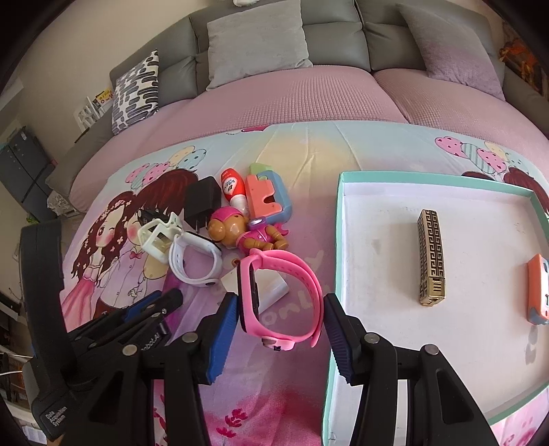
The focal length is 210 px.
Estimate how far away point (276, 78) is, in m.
0.51
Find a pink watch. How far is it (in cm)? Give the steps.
Position in the image: (275, 259)
Endpoints: (278, 249), (282, 350)
Size in pixels = √((282 − 278)² + (350 − 249)²) = 101 px
True size ≈ 6.1 cm
Distance from the camera = focal length × true size ÷ size in pixels = 210 × 6.1 ÷ 101 = 12.7 cm
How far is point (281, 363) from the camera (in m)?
0.14
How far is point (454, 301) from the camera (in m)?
0.12
